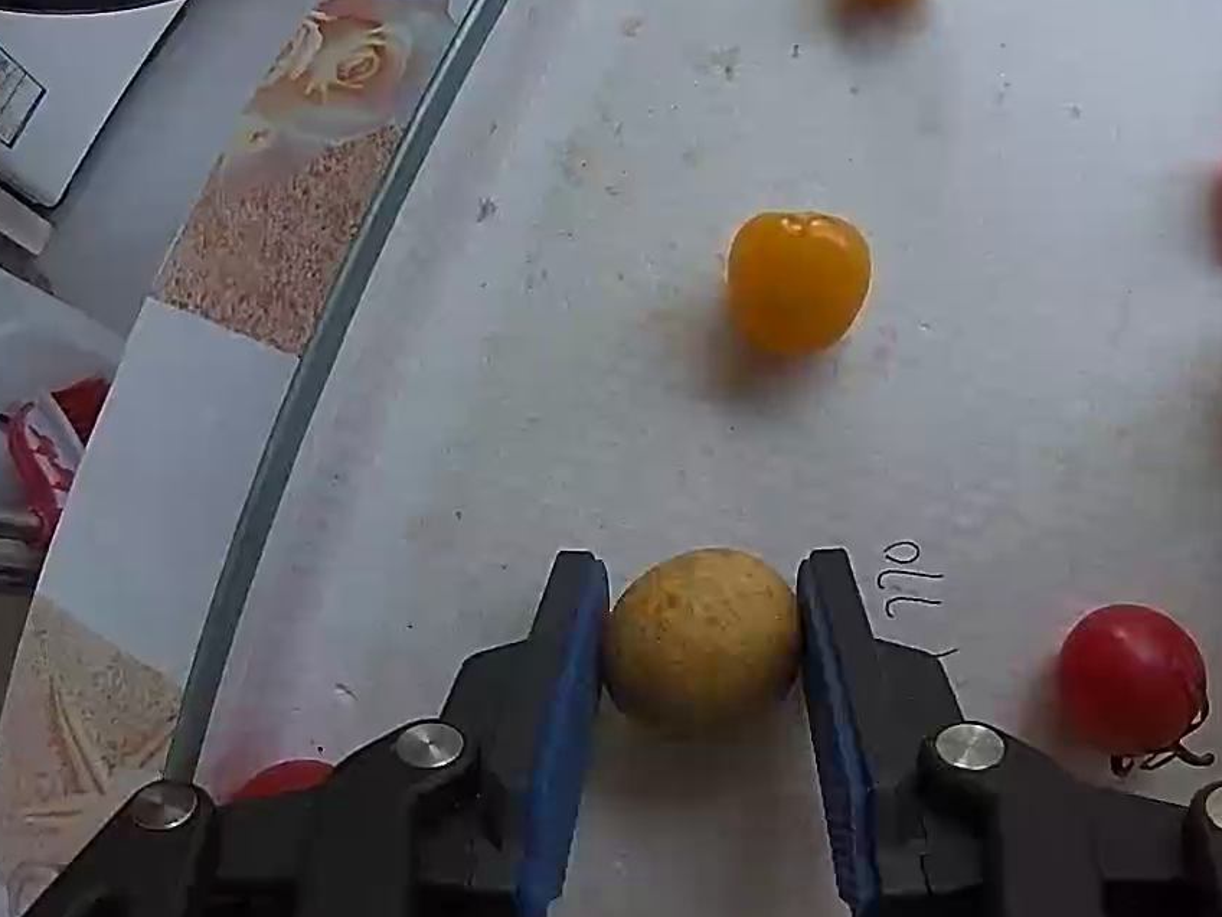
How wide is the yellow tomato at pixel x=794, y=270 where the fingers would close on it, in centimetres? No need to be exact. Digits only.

2

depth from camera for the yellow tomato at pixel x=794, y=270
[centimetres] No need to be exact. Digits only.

13

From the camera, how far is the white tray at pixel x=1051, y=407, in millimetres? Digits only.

137

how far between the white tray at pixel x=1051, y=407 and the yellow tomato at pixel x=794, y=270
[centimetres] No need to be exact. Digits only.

5

